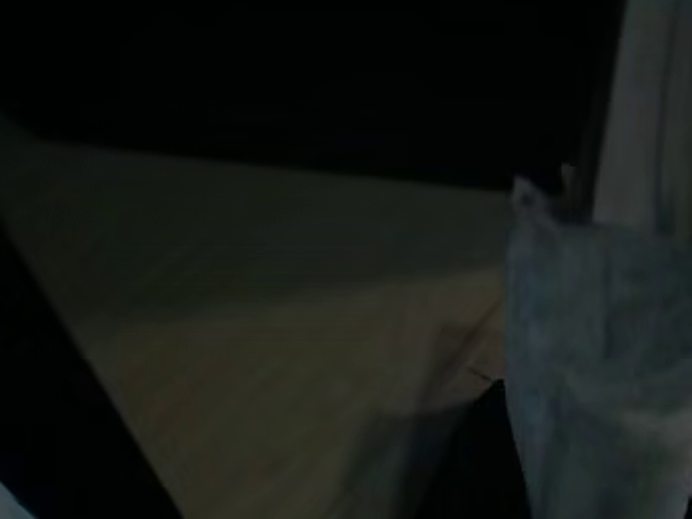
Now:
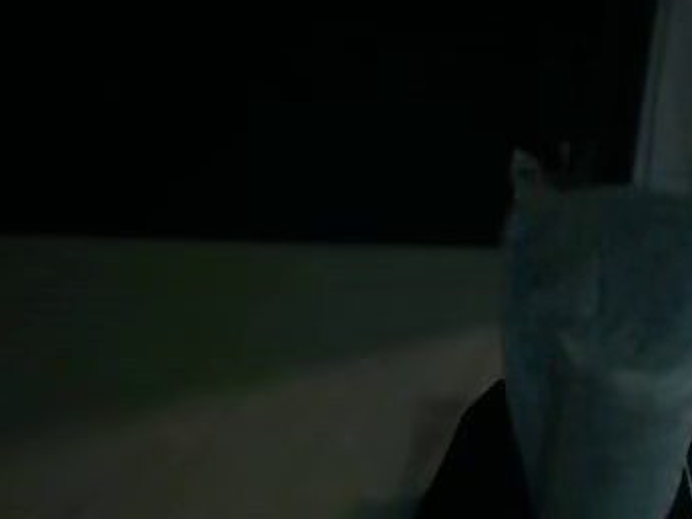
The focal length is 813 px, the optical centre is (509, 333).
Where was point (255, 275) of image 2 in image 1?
[294, 198]
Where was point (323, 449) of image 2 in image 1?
[347, 363]
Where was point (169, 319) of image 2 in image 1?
[209, 232]
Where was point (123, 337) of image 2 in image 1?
[165, 245]
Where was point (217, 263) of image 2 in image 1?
[259, 184]
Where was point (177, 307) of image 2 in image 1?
[218, 221]
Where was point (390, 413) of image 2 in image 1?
[412, 335]
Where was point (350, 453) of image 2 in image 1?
[371, 369]
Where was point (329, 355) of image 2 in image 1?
[359, 277]
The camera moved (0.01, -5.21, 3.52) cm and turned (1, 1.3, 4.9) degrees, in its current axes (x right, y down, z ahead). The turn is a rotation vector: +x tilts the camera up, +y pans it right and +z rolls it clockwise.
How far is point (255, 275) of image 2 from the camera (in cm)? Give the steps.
In image 1: (294, 198)
Lens distortion: small
With the camera's turn undone = (294, 198) rotated by (-1, -1.3, -4.9) degrees = (265, 231)
Parallax in y = 231 - 275 = -44 px
Pixels from centre = 231 - 333 = -102 px
Depth = (focal length · move down - pixels from centre · move ahead) / parallax = (813 · (-5.21) - (-102) · 3.52) / (-44) = (-4235.73 - (-359.04)) / (-44) = -3876.69 / (-44) = 88.1 cm
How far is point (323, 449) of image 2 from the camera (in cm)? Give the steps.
In image 1: (347, 363)
Lens distortion: small
With the camera's turn undone = (347, 363) rotated by (-1, -1.3, -4.9) degrees = (331, 392)
Parallax in y = 392 - 449 = -57 px
Pixels from centre = 392 - 333 = 59 px
Depth = (focal length · move down - pixels from centre · move ahead) / parallax = (813 · (-5.21) - 59 · 3.52) / (-57) = (-4235.73 - 207.68) / (-57) = -4443.41 / (-57) = 78.0 cm
